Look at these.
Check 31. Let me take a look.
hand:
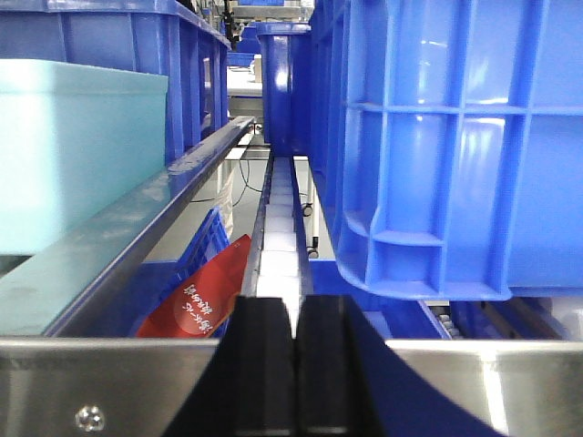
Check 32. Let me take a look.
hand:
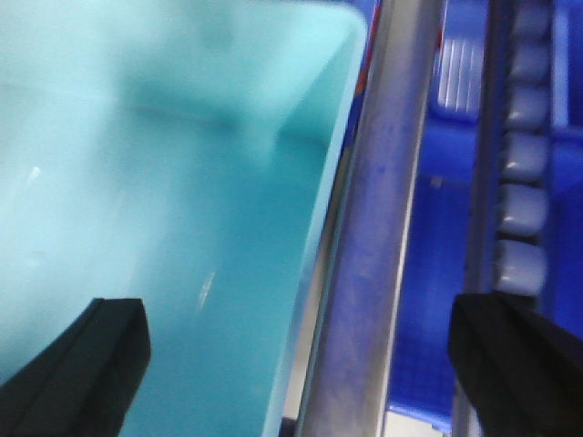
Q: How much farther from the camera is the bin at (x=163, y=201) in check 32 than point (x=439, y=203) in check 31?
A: 5.0 cm
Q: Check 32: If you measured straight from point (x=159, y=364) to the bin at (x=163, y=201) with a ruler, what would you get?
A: 9.1 cm
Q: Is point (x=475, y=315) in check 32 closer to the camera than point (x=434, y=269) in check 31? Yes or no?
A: Yes
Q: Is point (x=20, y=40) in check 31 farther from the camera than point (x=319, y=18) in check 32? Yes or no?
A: Yes
